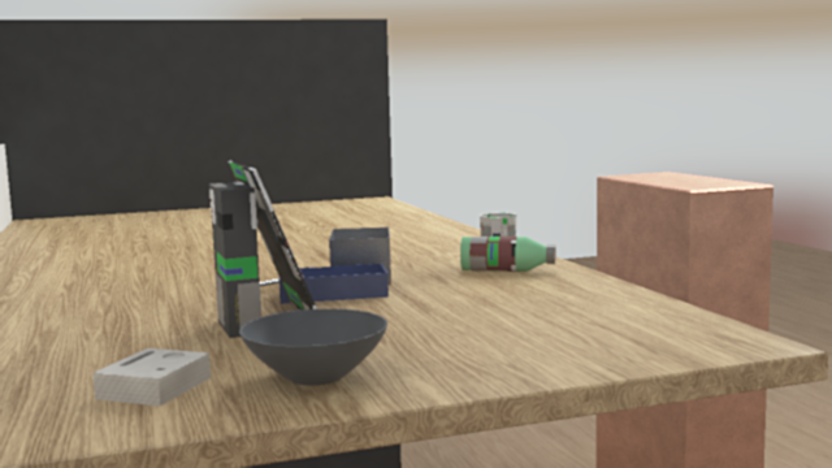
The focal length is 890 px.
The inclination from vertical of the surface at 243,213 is 0°.
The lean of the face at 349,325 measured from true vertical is 35°.
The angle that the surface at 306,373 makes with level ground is 43°.
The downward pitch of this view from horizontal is 9°.
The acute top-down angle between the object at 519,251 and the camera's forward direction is 77°.
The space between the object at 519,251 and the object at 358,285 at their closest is 141 millimeters.
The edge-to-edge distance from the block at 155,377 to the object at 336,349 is 42 millimeters.
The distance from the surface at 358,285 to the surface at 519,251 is 274 millimeters.
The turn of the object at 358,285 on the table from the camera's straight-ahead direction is 81°.
